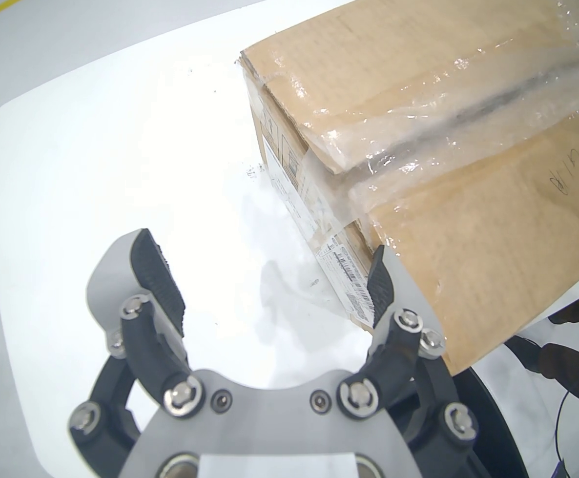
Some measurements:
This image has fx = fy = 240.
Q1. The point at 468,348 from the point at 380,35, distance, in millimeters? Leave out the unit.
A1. 208

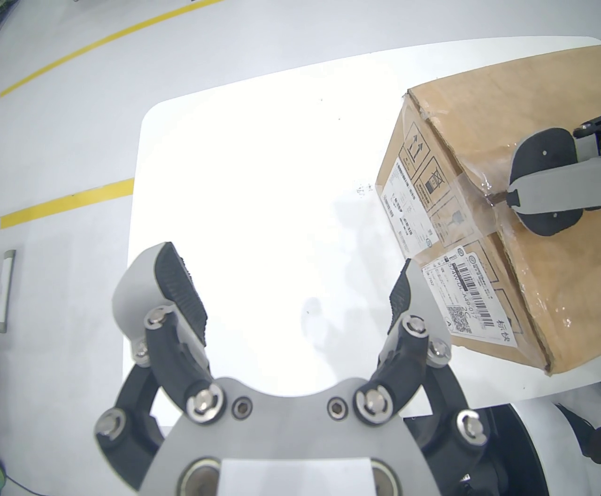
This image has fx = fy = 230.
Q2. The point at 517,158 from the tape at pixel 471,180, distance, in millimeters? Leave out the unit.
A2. 34

